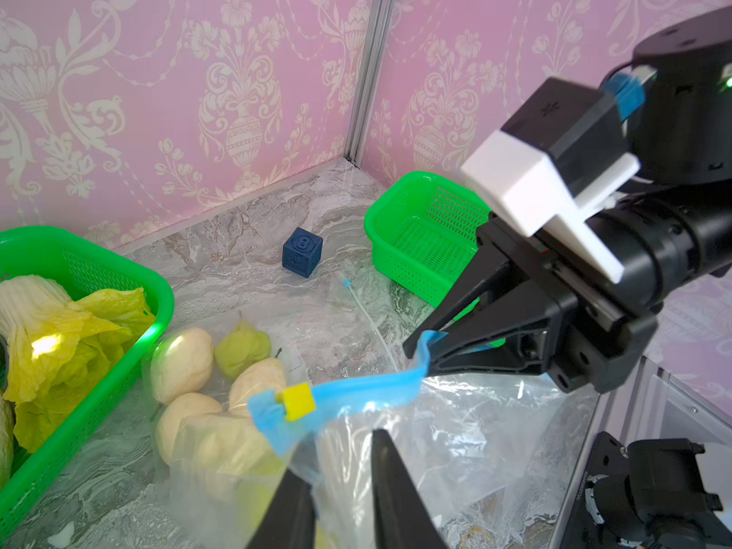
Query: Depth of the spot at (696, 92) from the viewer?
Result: Roughly 14.2 cm
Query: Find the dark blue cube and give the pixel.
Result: (302, 252)
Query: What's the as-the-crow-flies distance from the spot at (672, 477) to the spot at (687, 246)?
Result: Roughly 31.0 cm
